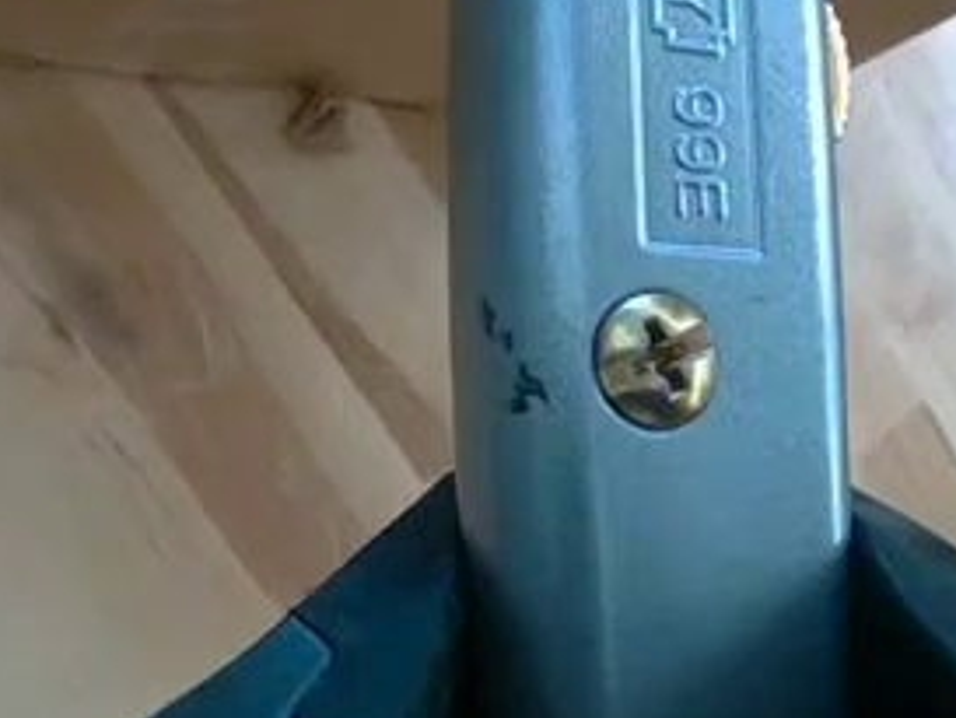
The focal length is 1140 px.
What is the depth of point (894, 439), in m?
0.32
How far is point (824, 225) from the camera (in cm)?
8.7
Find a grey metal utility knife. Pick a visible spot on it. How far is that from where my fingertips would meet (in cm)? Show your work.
Where the fingertips would meet: at (652, 526), depth: about 10.9 cm
Grey metal utility knife: at (653, 117), depth: about 8.5 cm
Ahead = object depth - fingertip depth = 8.5 - 10.9 = -2.4 cm
Right of the fingertips: about -0.2 cm
Down from the fingertips: about -3.5 cm
Straight-line distance = sqrt(ahead^2 + right^2 + down^2) = sqrt((-2.4)^2 + (-0.2)^2 + (-3.5)^2) = 4.2 cm
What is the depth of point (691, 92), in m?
0.09
